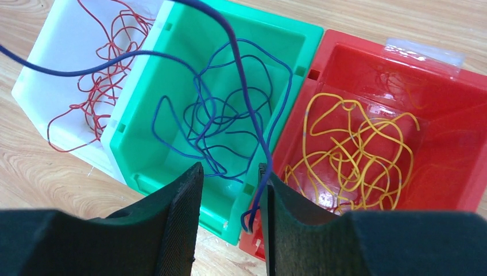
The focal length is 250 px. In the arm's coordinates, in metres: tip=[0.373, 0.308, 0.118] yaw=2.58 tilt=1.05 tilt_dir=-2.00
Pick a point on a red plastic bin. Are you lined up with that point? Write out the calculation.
Red plastic bin: at (399, 83)
Spot straight below the gripper: (256, 172)
Error right in the picture ≈ 0.113 m
Error up in the picture ≈ 0.062 m
Picture right, in the arm's axes = (cos(yaw), sin(yaw)) = (cos(2.58), sin(2.58)) = (-0.846, 0.533)
Picture up, in the arm's axes = (-sin(yaw), cos(yaw)) = (-0.533, -0.846)
Move = error right × picture right + error up × picture up = 0.113 × (-0.846, 0.533) + 0.062 × (-0.533, -0.846) = (-0.129, 0.008) m
Goal = tip + move = (0.373, 0.308) + (-0.129, 0.008) = (0.244, 0.316) m
Length of the move = √((-0.129)² + 0.008²) = 0.129 m
Lined up (within 0.02 m)? 0.129 ≥ 0.02, so no
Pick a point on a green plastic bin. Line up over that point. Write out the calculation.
Green plastic bin: at (151, 165)
Spot straight below the gripper: (256, 172)
Error right in the picture ≈ -0.101 m
Error up in the picture ≈ 0.007 m
Picture right, in the arm's axes = (cos(yaw), sin(yaw)) = (cos(2.58), sin(2.58)) = (-0.846, 0.533)
Picture up, in the arm's axes = (-sin(yaw), cos(yaw)) = (-0.533, -0.846)
Move = error right × picture right + error up × picture up = -0.101 × (-0.846, 0.533) + 0.007 × (-0.533, -0.846) = (0.082, -0.060) m
Goal = tip + move = (0.373, 0.308) + (0.082, -0.060) = (0.455, 0.248) m
Length of the move = √(0.082² + (-0.060)²) = 0.102 m
Lined up before moving (within 0.02 m)? 0.102 ≥ 0.02, so no
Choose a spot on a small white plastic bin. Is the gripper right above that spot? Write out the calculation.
Small white plastic bin: at (72, 37)
Spot straight below the gripper: (256, 172)
Error right in the picture ≈ -0.175 m
Error up in the picture ≈ 0.132 m
Picture right, in the arm's axes = (cos(yaw), sin(yaw)) = (cos(2.58), sin(2.58)) = (-0.846, 0.533)
Picture up, in the arm's axes = (-sin(yaw), cos(yaw)) = (-0.533, -0.846)
Move = error right × picture right + error up × picture up = -0.175 × (-0.846, 0.533) + 0.132 × (-0.533, -0.846) = (0.078, -0.205) m
Goal = tip + move = (0.373, 0.308) + (0.078, -0.205) = (0.451, 0.103) m
Length of the move = √(0.078² + (-0.205)²) = 0.219 m
Lined up (within 0.02 m)? 0.219 ≥ 0.02, so no
